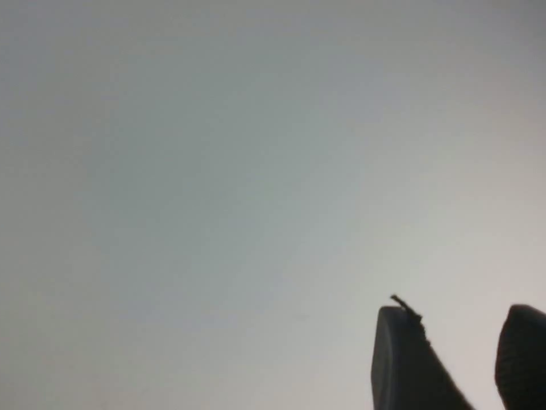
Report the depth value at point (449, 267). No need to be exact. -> 0.46 metres
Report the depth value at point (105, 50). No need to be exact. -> 0.39 metres
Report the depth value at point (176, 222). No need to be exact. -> 0.43 metres
